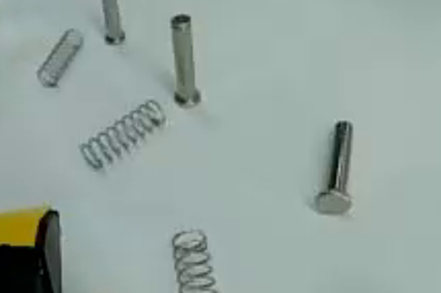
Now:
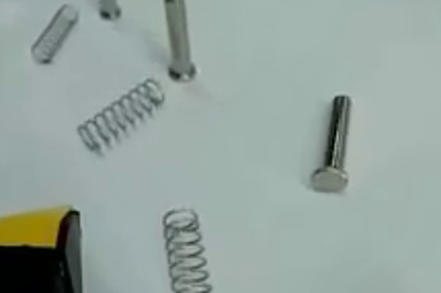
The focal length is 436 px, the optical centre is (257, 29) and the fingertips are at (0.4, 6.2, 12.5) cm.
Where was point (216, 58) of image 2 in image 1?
[221, 84]
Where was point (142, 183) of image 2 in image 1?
[147, 202]
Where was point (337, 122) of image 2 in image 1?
[339, 147]
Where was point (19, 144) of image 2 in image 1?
[24, 162]
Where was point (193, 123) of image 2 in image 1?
[197, 145]
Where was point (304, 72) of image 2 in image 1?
[306, 98]
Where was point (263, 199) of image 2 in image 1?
[268, 221]
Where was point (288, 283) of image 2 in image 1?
out of view
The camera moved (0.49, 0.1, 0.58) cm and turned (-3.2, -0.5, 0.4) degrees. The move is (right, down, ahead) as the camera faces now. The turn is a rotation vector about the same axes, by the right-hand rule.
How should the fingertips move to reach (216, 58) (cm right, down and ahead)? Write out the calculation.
Match in image 1: (221, 84)
Lens distortion: small
With the camera's turn undone = (221, 84) rotated by (3.2, 0.5, -0.4) degrees = (225, 60)
Parallax in x = 225 - 216 = 9 px, too small to triangulate
Depth by eye ≈ 27.7 cm
Right of the camera = (x - centre x) × depth / focal length = (216 - 257) × 27.7 / 436 = -2.6 cm
Down from the camera = (y - centre y) × depth / focal length = (58 - 29) × 27.7 / 436 = 1.8 cm
From the fingertips = (right, down, depth) - fingertips = (-2.6, 1.8, 27.7) - (0.4, 6.2, 12.5) = (-3.0, -4.4, 15.2) cm
Would closing now pinch that exact spot? no
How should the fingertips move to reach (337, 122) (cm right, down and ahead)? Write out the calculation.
Match in image 1: (339, 147)
Lens distortion: small
With the camera's turn undone = (339, 147) rotated by (3.2, 0.5, -0.4) degrees = (343, 121)
Parallax in x = 343 - 337 = 6 px, too small to triangulate
Depth by eye ≈ 21.8 cm
Right of the camera ≈ 4.1 cm
Down from the camera ≈ 4.8 cm
From the fingertips = (right, down, depth) - fingertips = (4.1, 4.8, 21.8) - (0.4, 6.2, 12.5) = (3.7, -1.4, 9.3) cm
Would closing now pinch that exact spot? no
